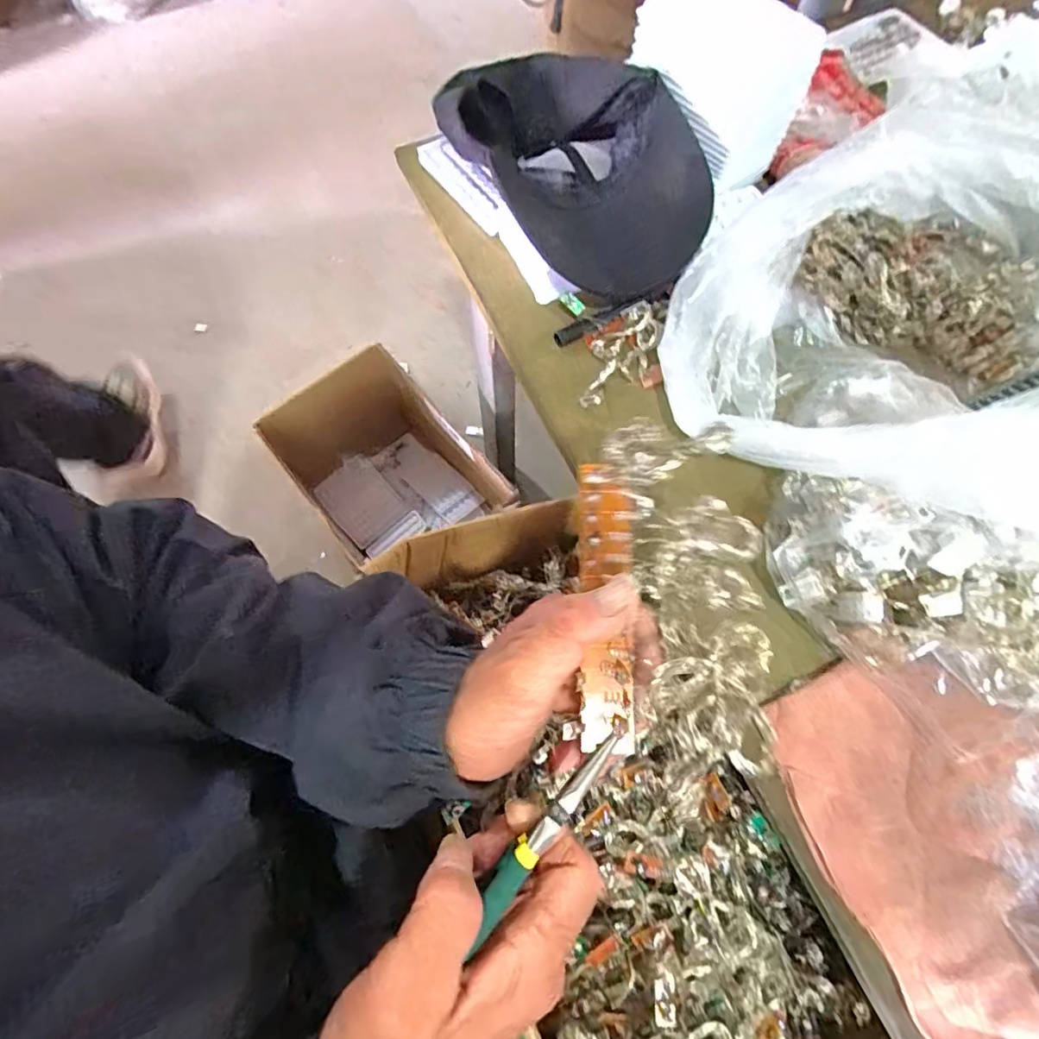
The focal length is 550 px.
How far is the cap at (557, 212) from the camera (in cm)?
48.7
